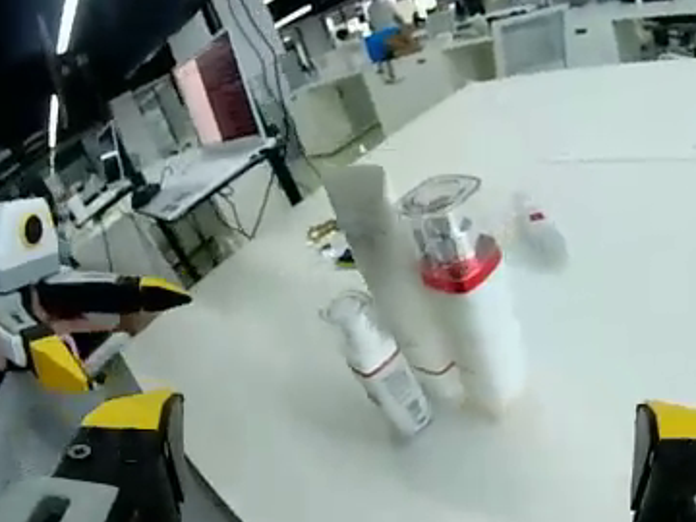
1. What's the depth of the spot at (567, 62) in this frame?
A) 166.3 centimeters B) 312.3 centimeters
A
2. For this image, determine the depth of the spot at (528, 490).
A) 10.1 centimeters B) 20.3 centimeters
B
3. the spot at (352, 513) or the spot at (345, 64) nearer to camera
A) the spot at (352, 513) B) the spot at (345, 64)
A
4. The spot at (397, 472): more than 20 centimeters from the lens or not?
A) Yes B) No
A
5. Camera distance of the spot at (453, 246)?
A) 86.7 centimeters B) 19.8 centimeters C) 9.5 centimeters D) 41.4 centimeters
B
6. In this picture, how far from the camera is the spot at (575, 488)?
A) 18.8 centimeters B) 38.9 centimeters
A
7. What's the straight distance from the spot at (567, 62) over to the spot at (528, 490)?
A) 147.8 centimeters B) 209.5 centimeters
B
8. Any idea how far the spot at (345, 64) is from the spot at (397, 472)?
A) 235.8 centimeters B) 550.9 centimeters C) 360.4 centimeters
C
